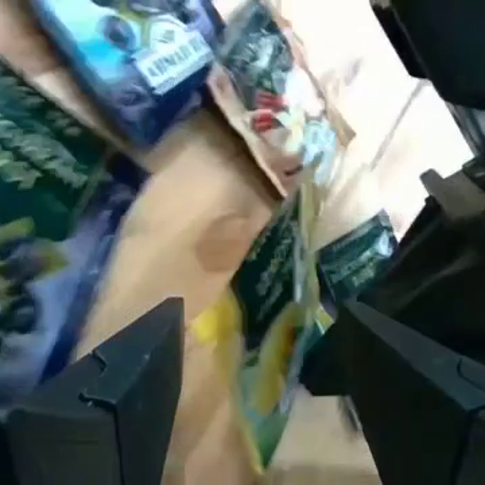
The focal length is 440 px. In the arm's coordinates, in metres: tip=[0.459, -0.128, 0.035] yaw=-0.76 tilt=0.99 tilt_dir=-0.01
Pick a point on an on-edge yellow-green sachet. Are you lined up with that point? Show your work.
On-edge yellow-green sachet: pixel (271, 317)
Where the gripper would land if lowered vertically: (209, 328)
Error right in the image ≈ 0.018 m
Error up in the image ≈ 0.004 m
Image right, in the arm's axes = (cos(yaw), sin(yaw)) = (cos(-0.76), sin(-0.76)) = (0.725, -0.689)
Image up, in the arm's axes = (-sin(yaw), cos(yaw)) = (0.689, 0.725)
Move = error right × image right + error up × image up = 0.018 × (0.725, -0.689) + 0.004 × (0.689, 0.725) = (0.016, -0.010) m
Goal = tip + move = (0.459, -0.128) + (0.016, -0.010) = (0.475, -0.138) m
Distance to move = √(0.016² + (-0.010)²) = 0.019 m
Lined up (within 0.02 m)? 0.019 < 0.02, so yes
